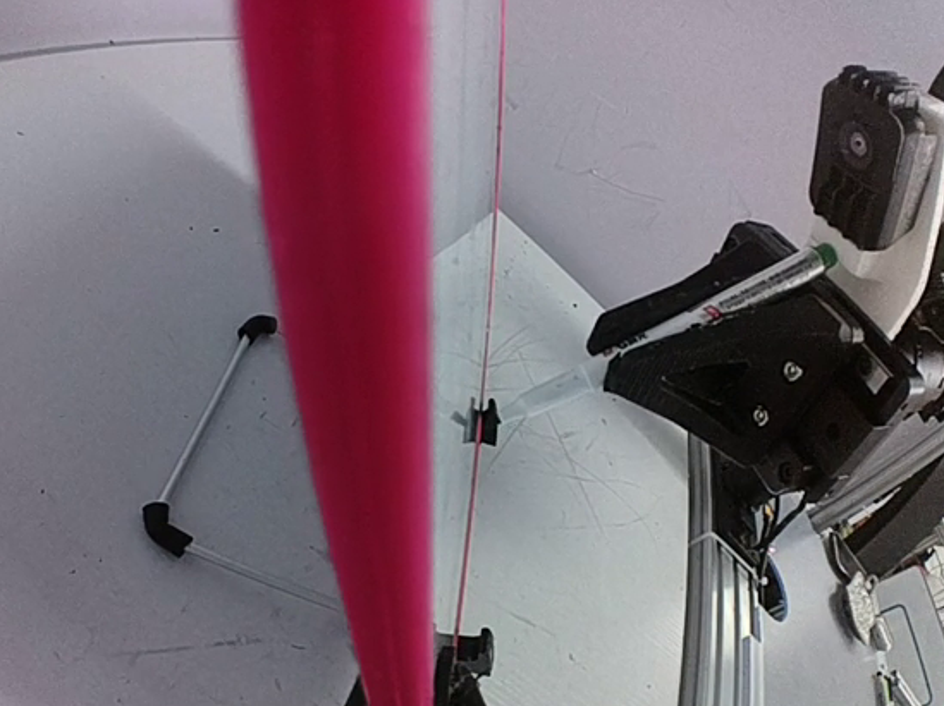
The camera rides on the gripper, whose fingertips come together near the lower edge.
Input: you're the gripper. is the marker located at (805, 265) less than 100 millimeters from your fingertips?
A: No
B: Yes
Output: A: No
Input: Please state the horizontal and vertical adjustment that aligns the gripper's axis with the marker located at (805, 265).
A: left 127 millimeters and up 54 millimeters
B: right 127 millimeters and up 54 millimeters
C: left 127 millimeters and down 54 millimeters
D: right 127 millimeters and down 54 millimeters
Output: B: right 127 millimeters and up 54 millimeters
